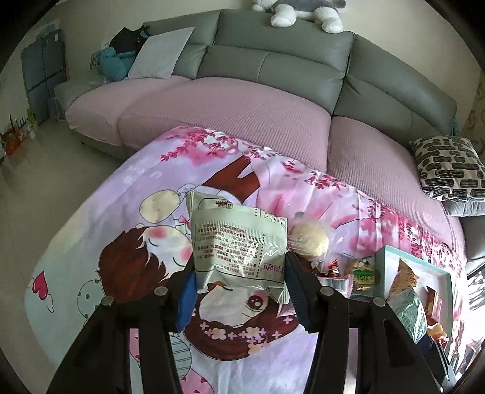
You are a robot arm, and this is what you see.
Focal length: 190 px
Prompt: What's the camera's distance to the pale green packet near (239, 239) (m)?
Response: 0.104 m

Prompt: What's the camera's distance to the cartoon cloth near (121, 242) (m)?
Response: 0.230 m

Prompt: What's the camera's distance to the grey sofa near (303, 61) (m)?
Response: 0.683 m

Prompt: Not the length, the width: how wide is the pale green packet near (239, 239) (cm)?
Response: 5.9 cm

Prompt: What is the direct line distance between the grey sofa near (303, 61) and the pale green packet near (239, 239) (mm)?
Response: 1008 mm

